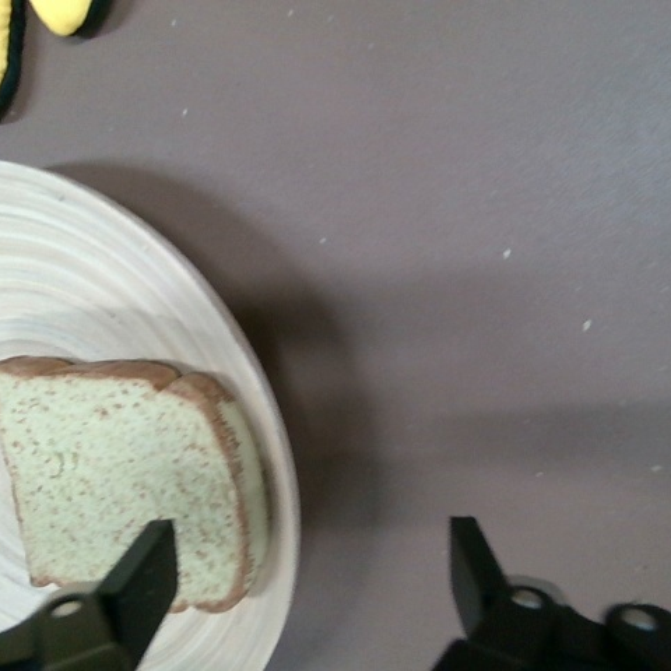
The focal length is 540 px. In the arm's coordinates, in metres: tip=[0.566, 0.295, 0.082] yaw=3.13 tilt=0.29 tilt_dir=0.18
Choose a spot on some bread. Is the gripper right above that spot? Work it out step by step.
Bread: pixel (113, 446)
Going straight down, the gripper lands at: (373, 442)
Offset right in the image: about -0.104 m
Offset up in the image: about 0.003 m
Image right, in the arm's axes = (cos(yaw), sin(yaw)) = (cos(3.13), sin(3.13)) = (-1.000, 0.012)
Image up, in the arm's axes = (-sin(yaw), cos(yaw)) = (-0.012, -1.000)
Move = offset right * image right + offset up * image up = -0.104 * (-1.000, 0.012) + 0.003 * (-0.012, -1.000) = (0.104, -0.004) m
Goal = tip + move = (0.566, 0.295) + (0.104, -0.004) = (0.670, 0.291) m
Length of the move = sqrt(0.104^2 + (-0.004)^2) = 0.104 m
Lined up (within 0.02 m)? 0.104 >= 0.02, so no
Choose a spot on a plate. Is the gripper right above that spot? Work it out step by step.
Plate: pixel (20, 262)
Going straight down, the gripper lands at: (373, 442)
Offset right in the image: about -0.158 m
Offset up in the image: about 0.080 m
Image right, in the arm's axes = (cos(yaw), sin(yaw)) = (cos(3.13), sin(3.13)) = (-1.000, 0.012)
Image up, in the arm's axes = (-sin(yaw), cos(yaw)) = (-0.012, -1.000)
Move = offset right * image right + offset up * image up = -0.158 * (-1.000, 0.012) + 0.080 * (-0.012, -1.000) = (0.157, -0.082) m
Goal = tip + move = (0.566, 0.295) + (0.157, -0.082) = (0.723, 0.213) m
Length of the move = sqrt(0.157^2 + (-0.082)^2) = 0.177 m
Lined up (within 0.02 m)? 0.177 >= 0.02, so no
